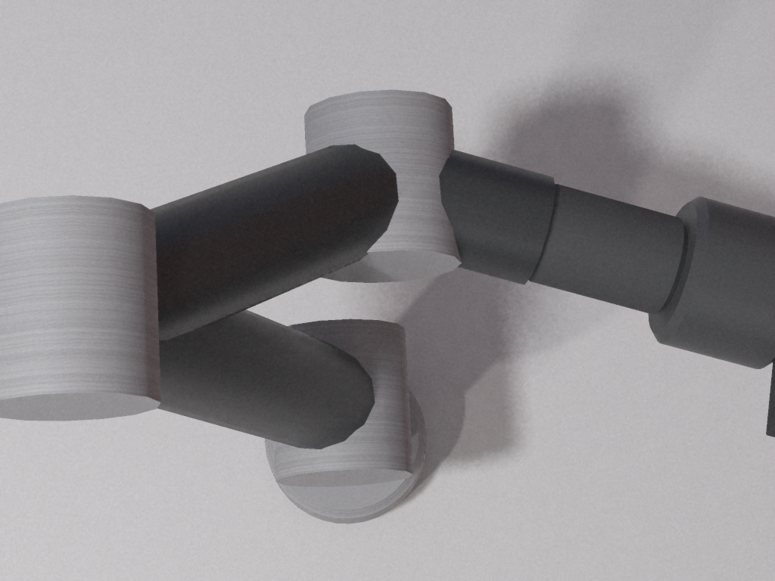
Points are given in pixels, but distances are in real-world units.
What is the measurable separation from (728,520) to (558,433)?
0.10 metres

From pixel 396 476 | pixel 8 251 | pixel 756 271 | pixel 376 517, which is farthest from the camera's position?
pixel 376 517

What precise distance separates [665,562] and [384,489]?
0.511 ft

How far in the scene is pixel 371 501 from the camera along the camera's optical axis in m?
1.13

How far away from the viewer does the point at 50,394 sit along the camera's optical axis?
75.0cm

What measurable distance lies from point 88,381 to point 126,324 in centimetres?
2.6

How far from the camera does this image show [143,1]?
1224 mm

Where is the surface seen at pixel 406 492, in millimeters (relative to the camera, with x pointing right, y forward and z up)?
(10, 1143, -105)

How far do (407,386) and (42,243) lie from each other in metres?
0.31

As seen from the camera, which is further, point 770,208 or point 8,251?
point 770,208

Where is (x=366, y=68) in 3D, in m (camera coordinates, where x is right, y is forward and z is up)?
(-0.011, 1.216, 0.122)

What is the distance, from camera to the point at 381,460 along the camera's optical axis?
1.00 meters

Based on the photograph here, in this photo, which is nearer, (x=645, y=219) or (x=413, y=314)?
(x=645, y=219)

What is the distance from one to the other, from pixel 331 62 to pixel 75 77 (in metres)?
0.14

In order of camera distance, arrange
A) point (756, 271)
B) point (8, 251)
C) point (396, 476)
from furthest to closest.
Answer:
point (396, 476), point (756, 271), point (8, 251)

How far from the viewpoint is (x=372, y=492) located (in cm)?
113.3

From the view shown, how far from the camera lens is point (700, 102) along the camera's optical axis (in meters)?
1.21

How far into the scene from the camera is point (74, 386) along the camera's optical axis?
749mm

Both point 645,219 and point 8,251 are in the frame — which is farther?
point 645,219

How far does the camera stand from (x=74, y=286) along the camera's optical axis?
75.6 centimetres

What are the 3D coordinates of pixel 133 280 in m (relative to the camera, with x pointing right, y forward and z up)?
(-0.089, 0.770, 0.004)

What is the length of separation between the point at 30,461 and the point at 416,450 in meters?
0.21

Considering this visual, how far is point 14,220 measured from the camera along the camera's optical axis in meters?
0.77
